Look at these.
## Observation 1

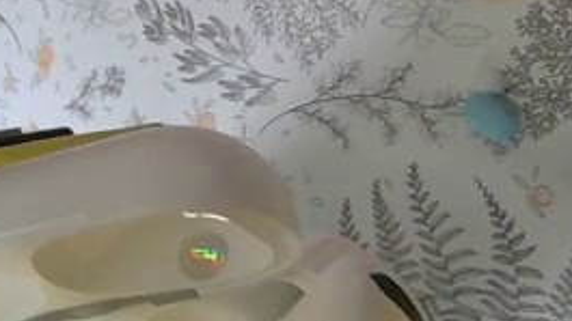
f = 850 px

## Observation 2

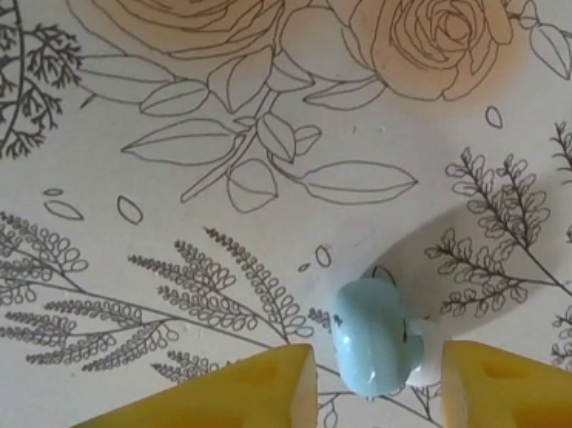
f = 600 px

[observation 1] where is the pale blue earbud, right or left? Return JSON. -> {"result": "right"}
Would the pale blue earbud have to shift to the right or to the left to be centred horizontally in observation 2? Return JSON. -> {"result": "left"}
